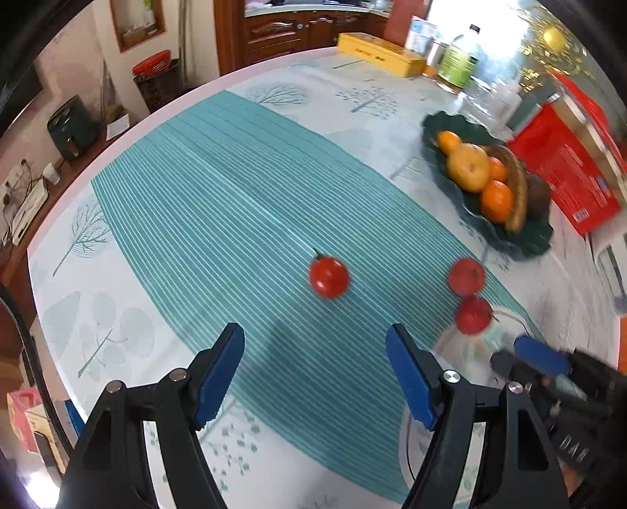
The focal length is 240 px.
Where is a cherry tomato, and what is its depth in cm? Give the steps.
Pixel: (329, 280)
Edges: (309, 273), (349, 281)
Apparent span = √((349 - 309)² + (281 - 273)²) = 41 px
Physical span ≈ 2.7 cm
Depth = focal length × physical span / apparent span = 240 × 2.7 / 41 = 15.8 cm
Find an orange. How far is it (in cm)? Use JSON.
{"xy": [497, 197], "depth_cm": 18.8}
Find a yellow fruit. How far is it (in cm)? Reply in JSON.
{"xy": [466, 165], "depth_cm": 19.5}
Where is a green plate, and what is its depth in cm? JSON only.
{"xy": [519, 246], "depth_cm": 18.2}
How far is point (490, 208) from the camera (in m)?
0.195
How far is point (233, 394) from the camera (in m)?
0.140
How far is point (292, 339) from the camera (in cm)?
15.9
